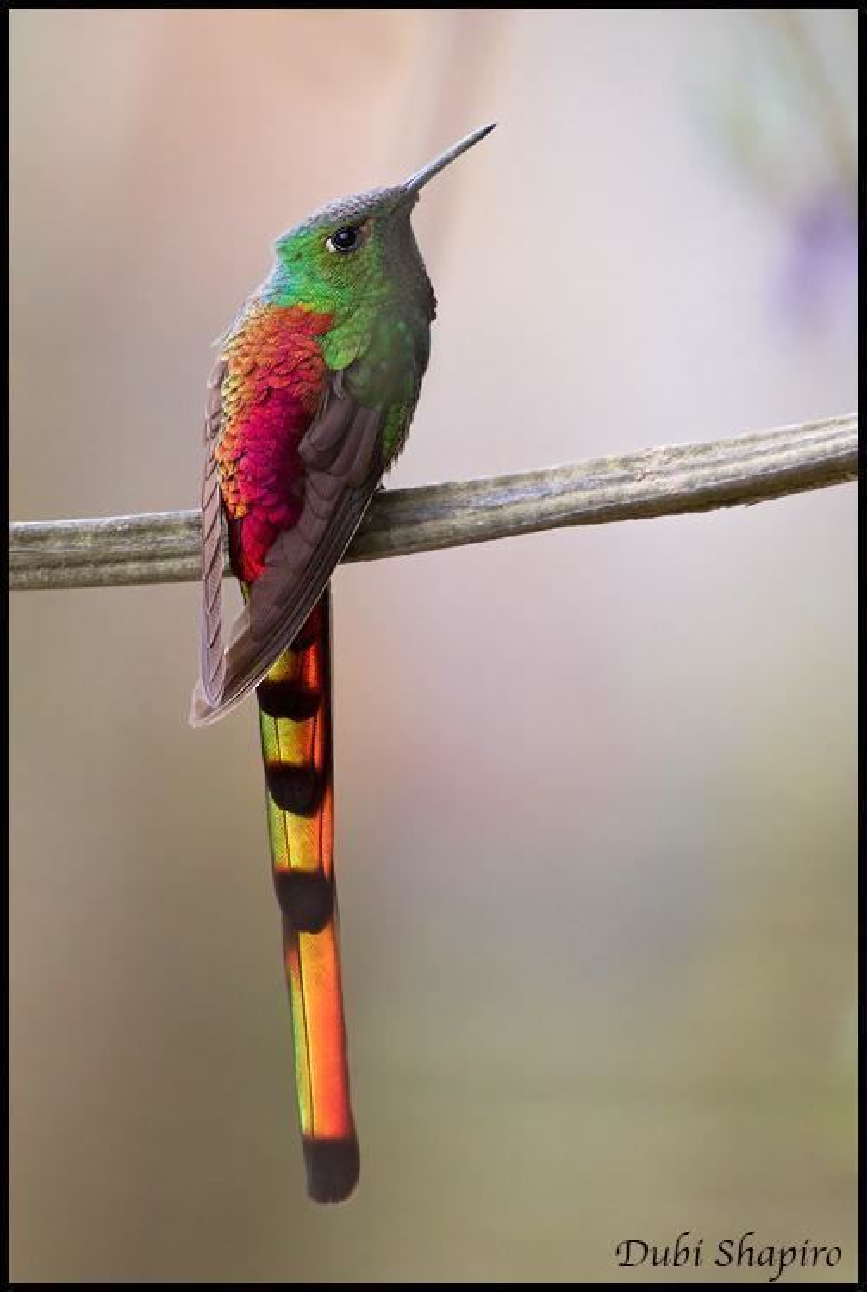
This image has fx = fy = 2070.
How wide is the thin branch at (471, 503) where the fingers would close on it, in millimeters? 9 mm.
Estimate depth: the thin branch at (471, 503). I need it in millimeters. 341 mm.
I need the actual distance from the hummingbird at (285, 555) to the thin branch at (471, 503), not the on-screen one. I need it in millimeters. 33 mm.
